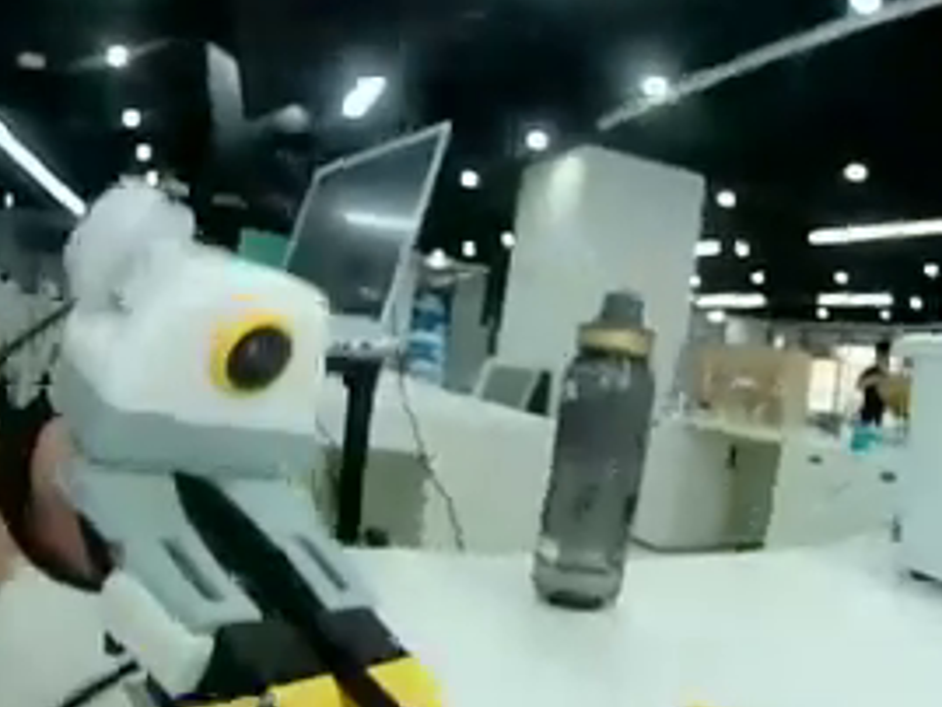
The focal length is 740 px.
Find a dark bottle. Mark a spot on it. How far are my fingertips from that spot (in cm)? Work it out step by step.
Where the fingertips would meet: pixel (553, 661), depth ≈ 12.8 cm
Dark bottle: pixel (593, 453), depth ≈ 54.7 cm
Forward = object depth - fingertip depth = 54.7 - 12.8 = 41.9 cm
Right of the fingertips ≈ 6.5 cm
Down from the fingertips ≈ 1.5 cm
Straight-line distance = sqrt(forward^2 + right^2 + down^2) = sqrt(41.9^2 + 6.5^2 + 1.5^2) = 42.4 cm
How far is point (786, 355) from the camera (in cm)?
440.4
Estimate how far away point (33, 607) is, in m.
0.354
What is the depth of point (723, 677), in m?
0.431
